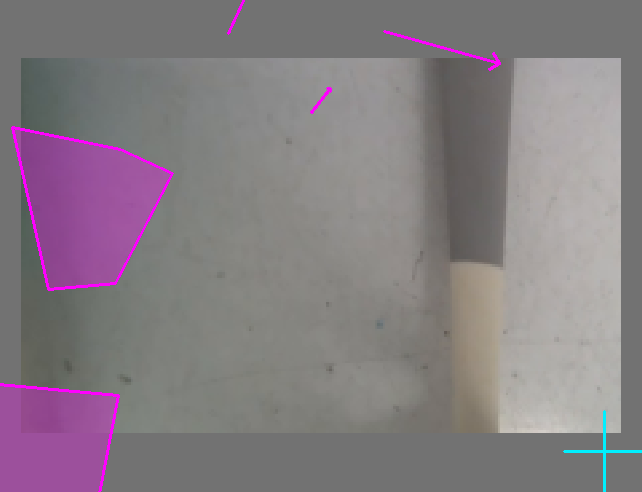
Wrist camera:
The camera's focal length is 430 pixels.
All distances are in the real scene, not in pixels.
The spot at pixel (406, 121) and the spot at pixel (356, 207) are 2.1 cm apart.
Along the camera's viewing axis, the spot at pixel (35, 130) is 9.7 cm out.
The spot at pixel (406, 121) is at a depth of 9.4 cm.
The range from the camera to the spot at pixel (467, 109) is 9.2 cm.
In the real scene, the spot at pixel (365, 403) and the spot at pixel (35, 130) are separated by 8.0 cm, point to point.
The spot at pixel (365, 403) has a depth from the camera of 10.2 cm.
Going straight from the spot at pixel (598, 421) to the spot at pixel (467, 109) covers 8.5 cm.
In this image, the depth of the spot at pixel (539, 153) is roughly 9.3 cm.
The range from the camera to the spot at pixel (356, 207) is 9.7 cm.
